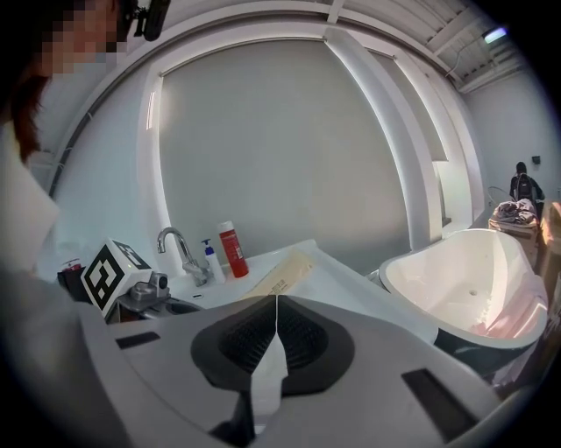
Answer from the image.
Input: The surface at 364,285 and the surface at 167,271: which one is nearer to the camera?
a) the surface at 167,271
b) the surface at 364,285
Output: b)
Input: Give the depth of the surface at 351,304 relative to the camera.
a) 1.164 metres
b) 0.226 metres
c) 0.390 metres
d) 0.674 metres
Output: b)
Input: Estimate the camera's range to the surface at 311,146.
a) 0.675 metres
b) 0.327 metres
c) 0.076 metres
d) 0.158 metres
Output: a)
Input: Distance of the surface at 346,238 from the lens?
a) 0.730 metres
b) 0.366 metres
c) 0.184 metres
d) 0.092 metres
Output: a)
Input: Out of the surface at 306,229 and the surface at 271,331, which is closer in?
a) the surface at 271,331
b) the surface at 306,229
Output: a)
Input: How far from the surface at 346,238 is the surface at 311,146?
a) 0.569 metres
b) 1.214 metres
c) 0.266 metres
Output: a)
